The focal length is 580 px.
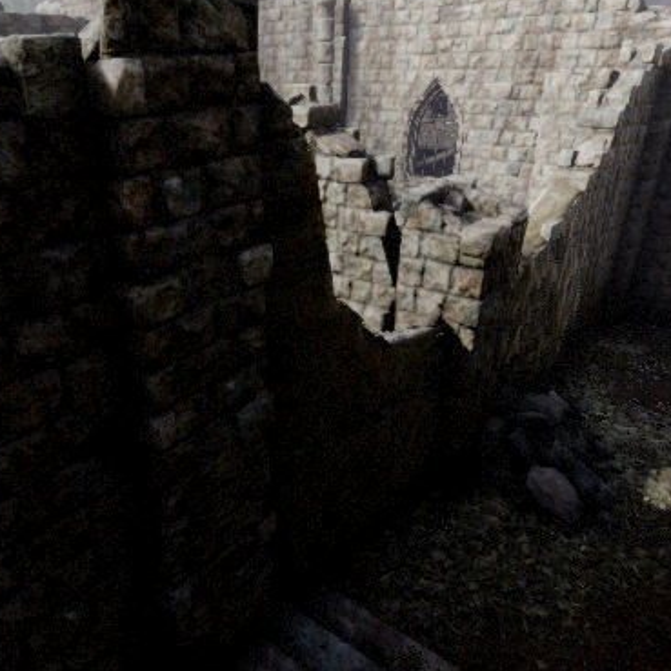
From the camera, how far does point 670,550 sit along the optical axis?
9.15m

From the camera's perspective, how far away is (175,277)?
13.5 ft

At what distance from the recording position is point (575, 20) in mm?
15636

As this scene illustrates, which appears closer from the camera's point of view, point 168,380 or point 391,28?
point 168,380

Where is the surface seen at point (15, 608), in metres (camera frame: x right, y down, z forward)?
(-2.42, 2.06, 4.16)

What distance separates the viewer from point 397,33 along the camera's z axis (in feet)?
60.5

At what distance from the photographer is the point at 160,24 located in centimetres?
351

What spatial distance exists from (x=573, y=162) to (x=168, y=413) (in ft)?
38.5

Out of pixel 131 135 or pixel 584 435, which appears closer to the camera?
pixel 131 135

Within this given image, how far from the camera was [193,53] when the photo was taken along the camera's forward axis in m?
3.77

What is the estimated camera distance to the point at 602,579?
27.8 ft

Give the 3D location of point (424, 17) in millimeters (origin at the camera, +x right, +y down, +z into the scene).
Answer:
(2569, -9587, 17786)

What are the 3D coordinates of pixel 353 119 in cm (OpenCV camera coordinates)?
(52, -756, 2036)

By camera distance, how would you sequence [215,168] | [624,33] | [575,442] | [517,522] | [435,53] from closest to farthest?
[215,168]
[517,522]
[575,442]
[624,33]
[435,53]

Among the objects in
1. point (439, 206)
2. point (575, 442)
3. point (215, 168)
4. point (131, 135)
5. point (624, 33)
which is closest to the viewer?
point (131, 135)

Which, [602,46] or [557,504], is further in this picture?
[602,46]

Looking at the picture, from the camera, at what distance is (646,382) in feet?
46.2

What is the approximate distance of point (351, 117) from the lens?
66.9 ft

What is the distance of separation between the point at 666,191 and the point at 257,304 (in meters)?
15.4

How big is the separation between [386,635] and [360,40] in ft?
58.9

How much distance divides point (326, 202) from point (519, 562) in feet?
20.7

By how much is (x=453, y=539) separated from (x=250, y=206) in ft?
21.2

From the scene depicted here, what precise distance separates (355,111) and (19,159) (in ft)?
60.3
